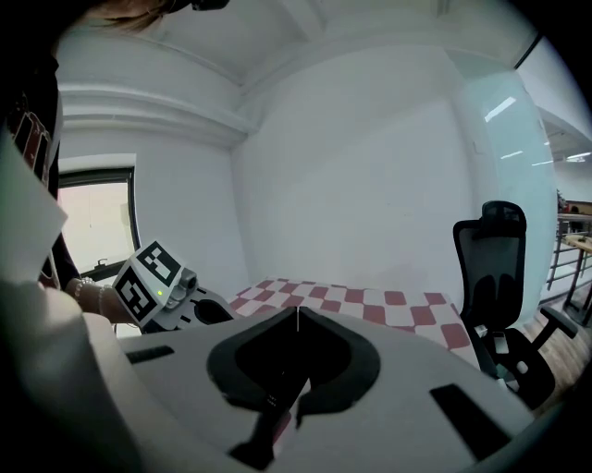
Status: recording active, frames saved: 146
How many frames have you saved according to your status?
146 frames
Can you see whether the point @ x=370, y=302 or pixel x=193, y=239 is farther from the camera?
pixel x=193, y=239
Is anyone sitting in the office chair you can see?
No, the office chair is empty.
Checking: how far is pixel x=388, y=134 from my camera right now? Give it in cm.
72.3cm
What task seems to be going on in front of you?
Unclear; possibly setting up hand-held grippers
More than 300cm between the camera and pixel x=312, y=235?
no
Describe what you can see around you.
A table with a red and white checkered top stands against plain white walls, with a black mesh office chair to its right. On the left, a person's arm is next to a white device with black square markers, near a dark-framed window. A glass partition is on the right, and a gripper with black tips is in the foreground.
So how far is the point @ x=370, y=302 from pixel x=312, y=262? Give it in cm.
82.9cm
